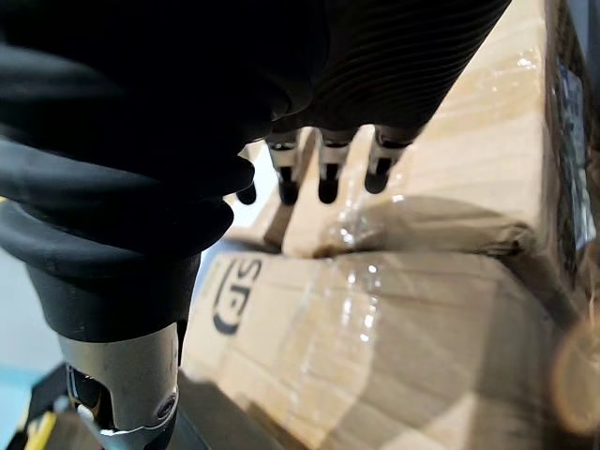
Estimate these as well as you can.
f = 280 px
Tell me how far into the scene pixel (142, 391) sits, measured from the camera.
approximately 7.3 cm
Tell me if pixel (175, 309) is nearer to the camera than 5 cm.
no
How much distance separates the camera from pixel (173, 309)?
approximately 7.0 cm
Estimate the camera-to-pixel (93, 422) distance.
approximately 7.3 cm
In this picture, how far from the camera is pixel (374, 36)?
approximately 5.9 cm
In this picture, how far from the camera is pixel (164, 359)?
approximately 7.4 cm
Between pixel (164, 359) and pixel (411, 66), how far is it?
approximately 9.6 cm
